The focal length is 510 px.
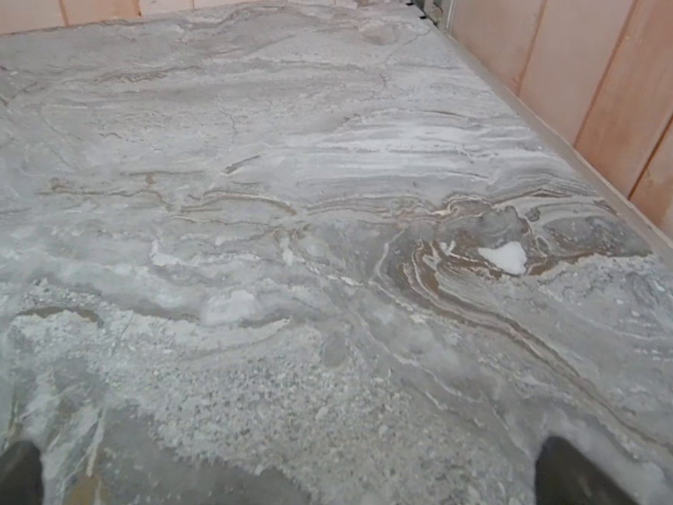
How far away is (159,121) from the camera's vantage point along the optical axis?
30.7 cm

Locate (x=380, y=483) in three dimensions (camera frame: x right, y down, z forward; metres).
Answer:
(0.013, 0.071, 0.185)

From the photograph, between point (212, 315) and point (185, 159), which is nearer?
point (212, 315)

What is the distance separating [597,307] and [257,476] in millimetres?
156

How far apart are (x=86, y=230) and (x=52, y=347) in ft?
0.208

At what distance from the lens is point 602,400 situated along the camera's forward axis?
0.686 ft

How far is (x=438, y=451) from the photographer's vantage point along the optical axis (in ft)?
0.632

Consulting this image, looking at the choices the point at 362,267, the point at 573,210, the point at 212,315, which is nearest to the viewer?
the point at 212,315

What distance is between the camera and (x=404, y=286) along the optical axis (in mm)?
236

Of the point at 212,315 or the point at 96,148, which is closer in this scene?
the point at 212,315

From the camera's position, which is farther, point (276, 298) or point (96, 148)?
point (96, 148)

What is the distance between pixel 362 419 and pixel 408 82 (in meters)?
0.231

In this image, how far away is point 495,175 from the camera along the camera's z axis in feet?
0.941

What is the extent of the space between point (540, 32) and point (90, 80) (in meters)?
0.343

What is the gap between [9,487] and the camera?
0.261ft

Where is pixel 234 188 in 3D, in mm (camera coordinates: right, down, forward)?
(-58, -34, 272)

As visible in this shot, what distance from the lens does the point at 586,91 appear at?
0.365 m

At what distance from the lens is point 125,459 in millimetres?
182

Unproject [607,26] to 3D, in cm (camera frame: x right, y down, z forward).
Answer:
(17.6, -14.1, 33.5)

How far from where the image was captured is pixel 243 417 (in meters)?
0.195

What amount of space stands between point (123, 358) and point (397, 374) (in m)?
0.110

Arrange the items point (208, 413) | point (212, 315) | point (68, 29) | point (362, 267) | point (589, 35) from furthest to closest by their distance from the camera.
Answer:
point (68, 29), point (589, 35), point (362, 267), point (212, 315), point (208, 413)

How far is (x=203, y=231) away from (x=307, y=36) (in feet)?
0.689
